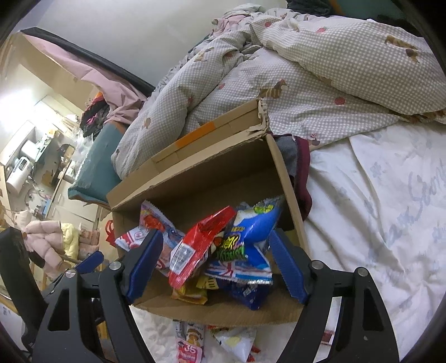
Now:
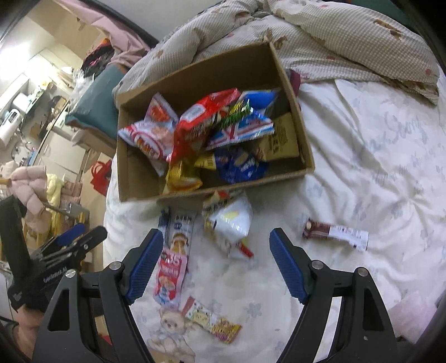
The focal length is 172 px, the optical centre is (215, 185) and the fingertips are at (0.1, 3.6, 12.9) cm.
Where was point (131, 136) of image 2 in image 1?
[129, 248]
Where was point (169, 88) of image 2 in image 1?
[159, 193]
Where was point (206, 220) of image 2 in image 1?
[213, 335]
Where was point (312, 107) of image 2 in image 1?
[325, 190]
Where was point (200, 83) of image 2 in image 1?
[194, 183]
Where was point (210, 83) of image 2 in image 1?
[206, 184]
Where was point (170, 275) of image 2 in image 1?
[188, 359]
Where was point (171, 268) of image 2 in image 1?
[188, 354]
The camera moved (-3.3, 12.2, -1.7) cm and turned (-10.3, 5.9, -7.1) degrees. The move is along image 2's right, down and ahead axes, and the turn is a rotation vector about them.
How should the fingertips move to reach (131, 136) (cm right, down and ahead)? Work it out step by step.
Same point in image 1: (129, 248)
Lens distortion: too large to triangulate
Estimated depth ≈ 25.6 cm
Right of the camera ≈ -14.2 cm
Down from the camera ≈ -8.2 cm
From the fingertips = (right, down, depth) - fingertips = (-14.2, -8.2, 25.6) - (0.1, 3.6, 12.9) = (-14.3, -11.8, 12.7) cm
If I closed now, would that point be between the fingertips? no
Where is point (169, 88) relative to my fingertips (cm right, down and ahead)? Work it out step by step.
Same point in image 1: (159, 193)
Lens distortion: too large to triangulate
Estimated depth ≈ 25.0 cm
Right of the camera ≈ -7.8 cm
Down from the camera ≈ -16.4 cm
From the fingertips = (right, down, depth) - fingertips = (-7.8, -16.4, 25.0) - (0.1, 3.6, 12.9) = (-7.9, -20.0, 12.1) cm
If I closed now, would that point be between the fingertips? no
